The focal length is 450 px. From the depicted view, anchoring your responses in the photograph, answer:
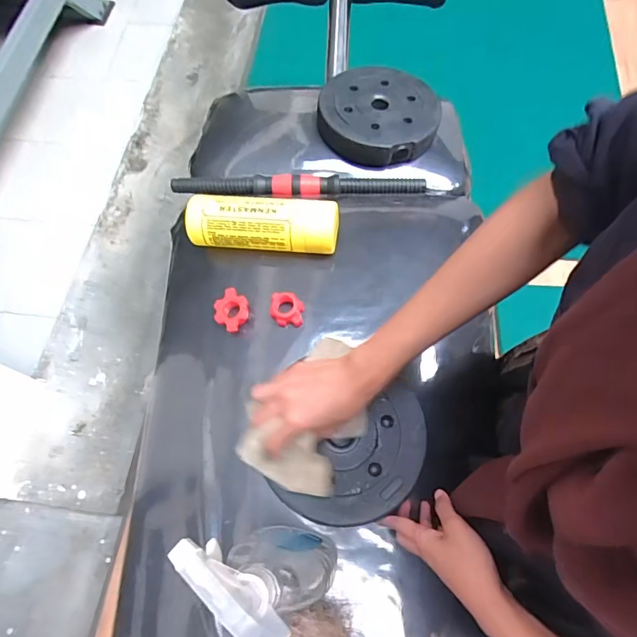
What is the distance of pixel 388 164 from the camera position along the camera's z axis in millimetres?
684

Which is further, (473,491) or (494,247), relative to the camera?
(473,491)

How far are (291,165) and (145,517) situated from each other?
0.549 meters

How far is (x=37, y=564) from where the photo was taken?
3.394ft

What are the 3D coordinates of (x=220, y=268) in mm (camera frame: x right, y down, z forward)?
(-130, -66, 594)

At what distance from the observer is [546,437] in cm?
22.4

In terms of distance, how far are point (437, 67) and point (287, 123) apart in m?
0.727

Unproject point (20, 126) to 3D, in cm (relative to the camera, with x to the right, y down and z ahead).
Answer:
(-110.7, -71.4, 165.7)

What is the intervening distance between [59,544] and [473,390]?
1.028m

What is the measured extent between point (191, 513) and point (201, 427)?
0.323 feet

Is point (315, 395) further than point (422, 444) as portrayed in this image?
No

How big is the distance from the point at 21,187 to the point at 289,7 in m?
1.207

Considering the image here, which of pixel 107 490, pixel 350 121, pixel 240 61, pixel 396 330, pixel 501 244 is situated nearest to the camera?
pixel 501 244

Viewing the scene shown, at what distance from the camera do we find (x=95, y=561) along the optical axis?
40.35 inches

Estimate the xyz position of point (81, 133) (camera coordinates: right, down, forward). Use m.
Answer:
(-0.887, -0.694, 1.676)

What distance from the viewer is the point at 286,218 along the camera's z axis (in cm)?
54.7

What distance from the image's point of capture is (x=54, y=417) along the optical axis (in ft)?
3.611

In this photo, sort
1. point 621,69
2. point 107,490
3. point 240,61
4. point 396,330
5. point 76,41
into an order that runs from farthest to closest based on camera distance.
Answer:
point 76,41
point 240,61
point 107,490
point 621,69
point 396,330

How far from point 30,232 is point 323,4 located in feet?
4.119

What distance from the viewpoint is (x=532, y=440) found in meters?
0.241

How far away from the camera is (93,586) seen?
3.325 feet

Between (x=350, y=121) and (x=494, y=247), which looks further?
(x=350, y=121)

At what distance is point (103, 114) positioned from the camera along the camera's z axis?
5.499 feet
